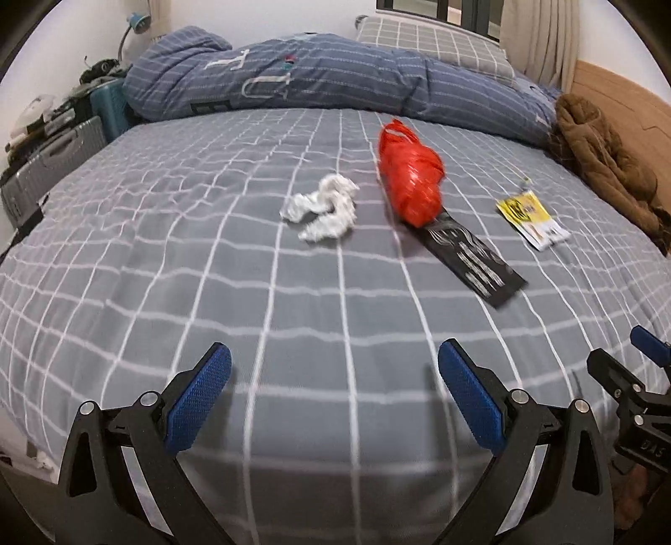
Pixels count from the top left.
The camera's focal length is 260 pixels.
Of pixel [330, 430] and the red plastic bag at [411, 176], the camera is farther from the red plastic bag at [411, 176].
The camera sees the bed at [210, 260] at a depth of 17.3 cm.
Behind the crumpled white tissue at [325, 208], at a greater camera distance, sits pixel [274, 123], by 29.0 cm.
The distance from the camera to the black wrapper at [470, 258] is 19.2 cm.
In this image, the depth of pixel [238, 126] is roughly 50.2 cm.
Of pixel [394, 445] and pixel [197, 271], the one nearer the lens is pixel [394, 445].
